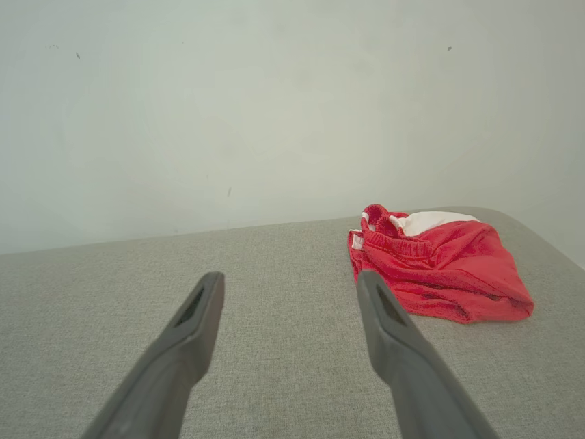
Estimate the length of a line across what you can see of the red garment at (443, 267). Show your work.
Actual span ≈ 16.2 cm
Edges: (349, 252), (520, 280)
Span in pixels = √((520 - 349)² + (280 - 252)²) = 173 px
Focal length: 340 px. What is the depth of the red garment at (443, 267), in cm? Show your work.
Distance from the camera = focal length · actual span / span in pixels = 340 · 16.2 / 173 = 31.8 cm
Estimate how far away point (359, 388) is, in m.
0.244
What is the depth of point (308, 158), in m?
0.581
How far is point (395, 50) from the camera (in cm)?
50.3
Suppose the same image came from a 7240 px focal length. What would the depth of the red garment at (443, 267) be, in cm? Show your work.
Distance from the camera = focal length · actual span / span in pixels = 7240 · 16.2 / 173 = 678.0 cm
